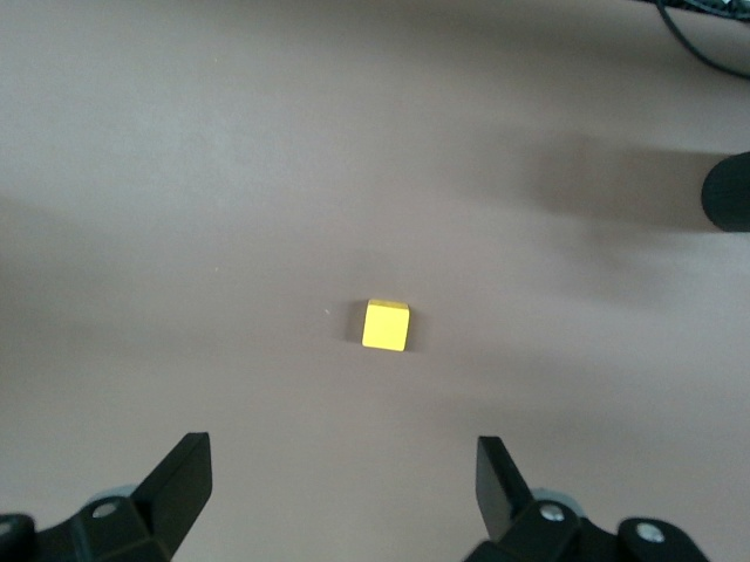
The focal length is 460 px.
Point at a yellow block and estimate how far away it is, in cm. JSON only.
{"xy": [387, 319], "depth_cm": 52.7}
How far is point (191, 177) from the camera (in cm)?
55.8
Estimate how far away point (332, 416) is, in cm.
59.2
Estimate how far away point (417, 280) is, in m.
0.569
